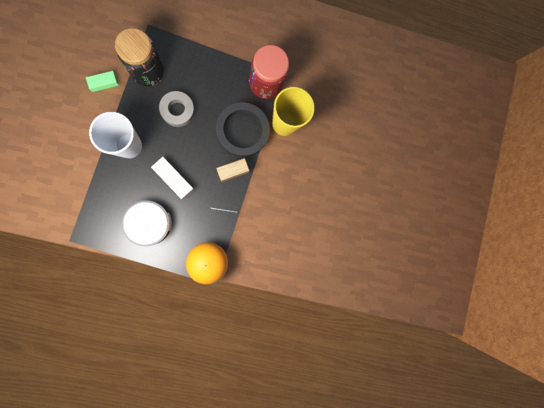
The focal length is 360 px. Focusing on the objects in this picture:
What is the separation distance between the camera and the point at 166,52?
2.346 feet

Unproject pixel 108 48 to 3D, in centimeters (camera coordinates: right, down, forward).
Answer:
(-32.0, -30.4, 70.5)

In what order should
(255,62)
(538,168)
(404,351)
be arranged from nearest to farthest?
(255,62), (538,168), (404,351)

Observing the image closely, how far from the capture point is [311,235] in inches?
29.03

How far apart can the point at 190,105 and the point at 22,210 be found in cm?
36.9

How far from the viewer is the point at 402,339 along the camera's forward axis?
1525 millimetres

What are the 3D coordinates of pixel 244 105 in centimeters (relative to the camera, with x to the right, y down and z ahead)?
(-5.4, -19.2, 70.5)

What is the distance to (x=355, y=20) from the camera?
30.24 inches

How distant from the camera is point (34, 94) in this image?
685 millimetres

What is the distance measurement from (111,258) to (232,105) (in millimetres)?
973

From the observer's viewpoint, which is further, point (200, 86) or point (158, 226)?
point (200, 86)

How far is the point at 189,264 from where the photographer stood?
2.118 ft

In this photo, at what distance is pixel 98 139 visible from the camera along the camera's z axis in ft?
2.02

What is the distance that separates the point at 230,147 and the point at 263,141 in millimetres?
65

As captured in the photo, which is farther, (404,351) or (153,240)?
(404,351)

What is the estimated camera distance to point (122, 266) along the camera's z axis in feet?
4.60

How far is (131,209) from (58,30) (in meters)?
0.38
